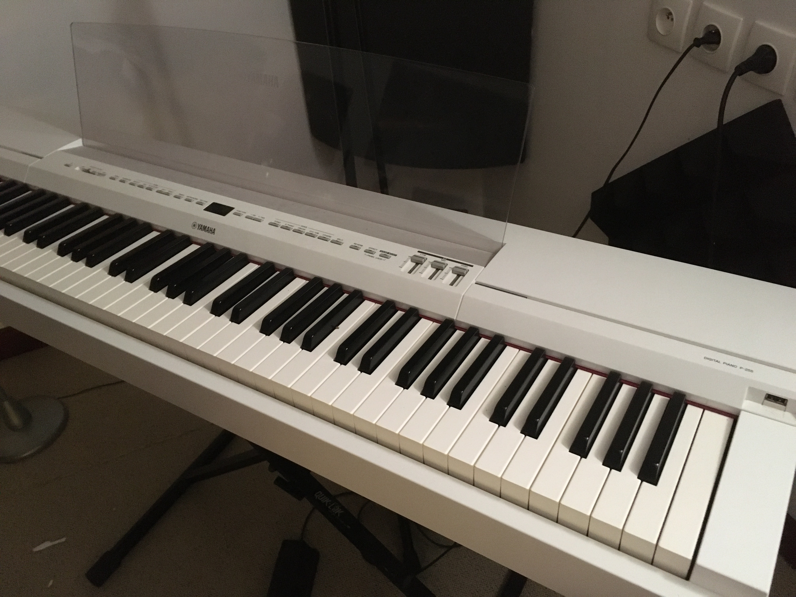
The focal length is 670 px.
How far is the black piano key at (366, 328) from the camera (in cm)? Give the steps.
Opposite edges: (394, 302), (336, 361)
Physical span ~ 8.2 cm
Span in pixels = sqrt((394 - 336)**2 + (361 - 302)**2) = 83 px
Depth = focal length * physical span / span in pixels = 670 * 8.2 / 83 = 66.2 cm
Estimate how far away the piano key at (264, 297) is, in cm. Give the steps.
Opposite edges: (230, 320), (292, 270)
Physical span ~ 8.7 cm
Span in pixels = sqrt((292 - 230)**2 + (320 - 270)**2) = 80 px
Depth = focal length * physical span / span in pixels = 670 * 8.7 / 80 = 72.9 cm
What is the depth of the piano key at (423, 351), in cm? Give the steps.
Opposite edges: (452, 320), (398, 385)
Physical span ~ 8.0 cm
Span in pixels = sqrt((452 - 398)**2 + (385 - 320)**2) = 85 px
Depth = focal length * physical span / span in pixels = 670 * 8.0 / 85 = 63.1 cm
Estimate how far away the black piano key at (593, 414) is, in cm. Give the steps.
Opposite edges: (618, 372), (577, 454)
Physical span ~ 7.7 cm
Span in pixels = sqrt((618 - 577)**2 + (454 - 372)**2) = 92 px
Depth = focal length * physical span / span in pixels = 670 * 7.7 / 92 = 56.1 cm
